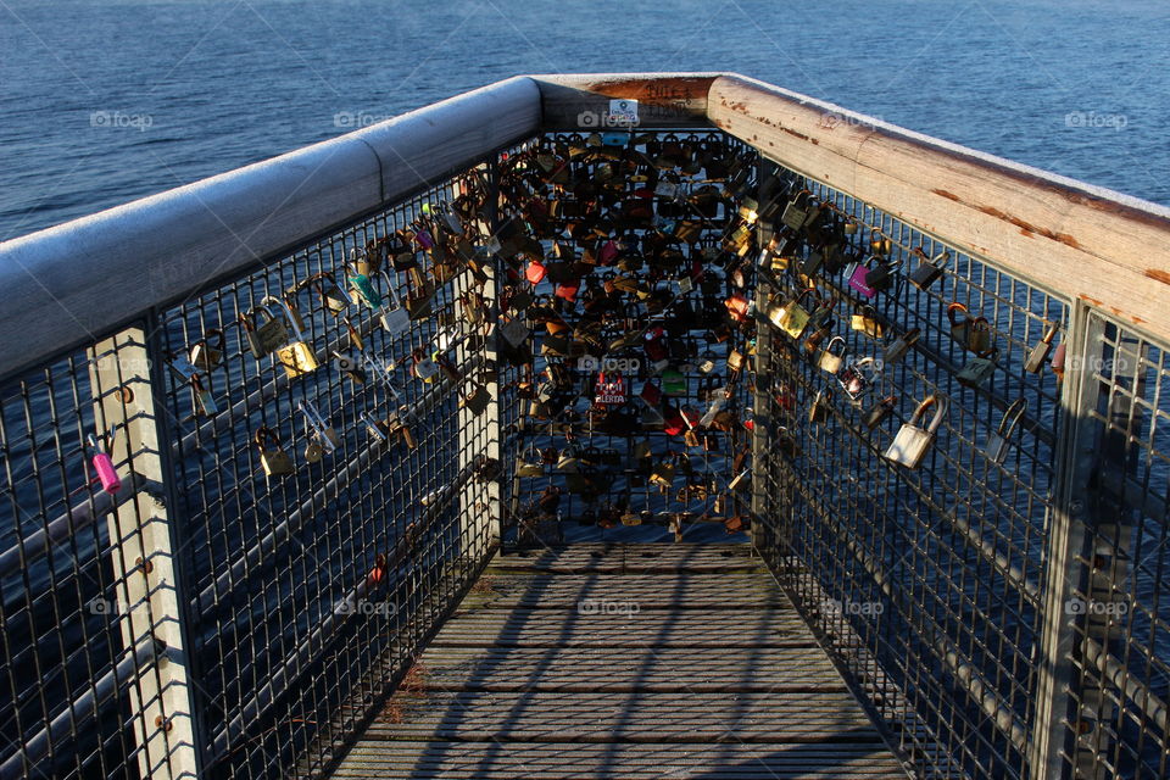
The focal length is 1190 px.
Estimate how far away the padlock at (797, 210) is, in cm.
453.1
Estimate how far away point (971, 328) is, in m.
3.15
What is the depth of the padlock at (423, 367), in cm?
408.2
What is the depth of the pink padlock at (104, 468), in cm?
229.1
